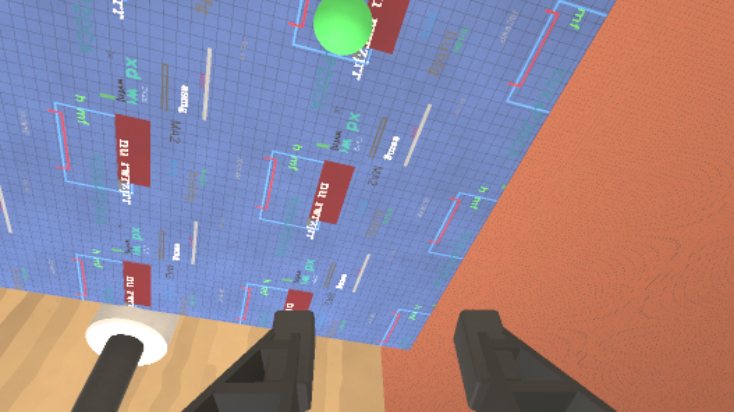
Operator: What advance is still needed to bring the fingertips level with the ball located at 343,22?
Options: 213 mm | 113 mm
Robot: 213 mm
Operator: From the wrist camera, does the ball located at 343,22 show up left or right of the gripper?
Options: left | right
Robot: left
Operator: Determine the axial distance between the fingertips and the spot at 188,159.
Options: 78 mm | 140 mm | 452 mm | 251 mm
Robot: 251 mm
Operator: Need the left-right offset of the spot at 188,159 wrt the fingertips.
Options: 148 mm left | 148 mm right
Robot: 148 mm left
